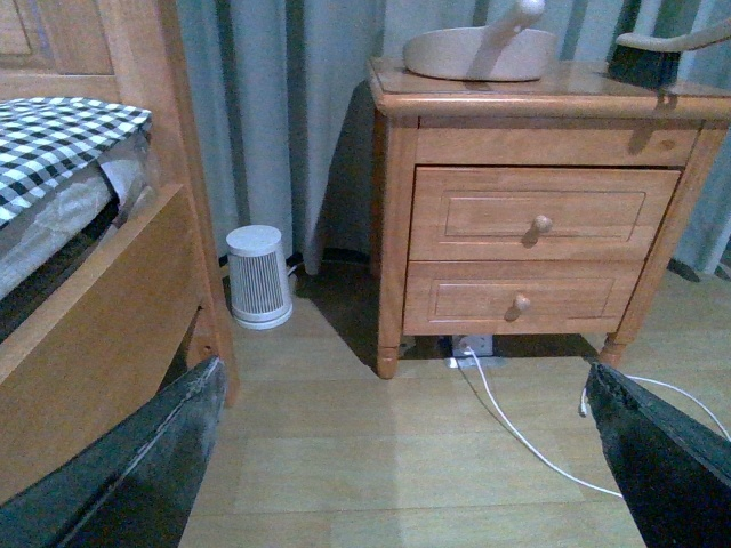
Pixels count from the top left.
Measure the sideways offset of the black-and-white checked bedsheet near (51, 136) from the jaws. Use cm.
left 28.1
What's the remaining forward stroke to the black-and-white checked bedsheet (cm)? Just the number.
32.7
